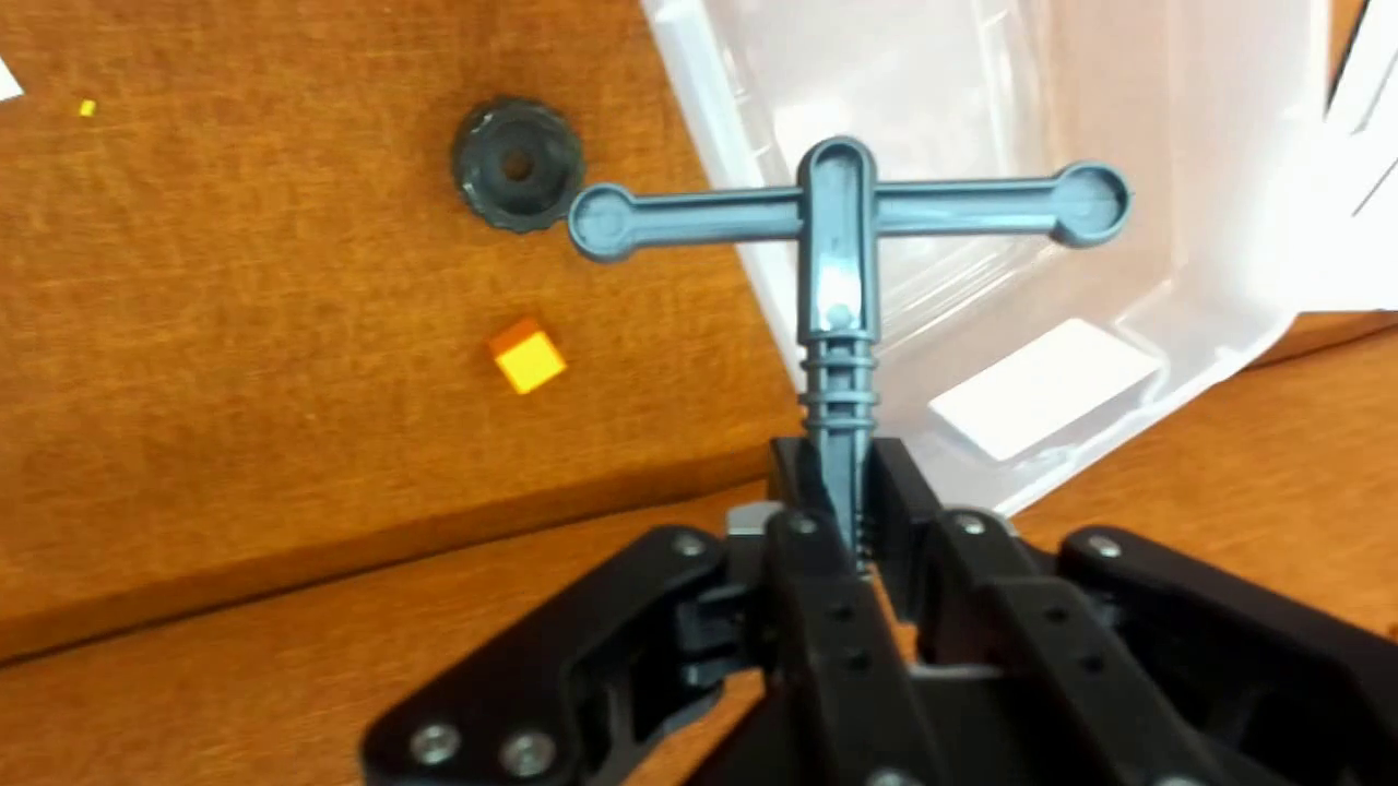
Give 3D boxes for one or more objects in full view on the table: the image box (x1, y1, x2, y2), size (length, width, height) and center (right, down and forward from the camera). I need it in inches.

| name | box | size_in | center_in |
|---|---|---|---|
| small yellow orange cube | [488, 319, 566, 395] | [1.1, 1.1, 0.9] | [-3.5, -0.8, 16.1] |
| white paper | [929, 319, 1160, 461] | [4.6, 1.1, 3.3] | [7.6, -0.5, 19.4] |

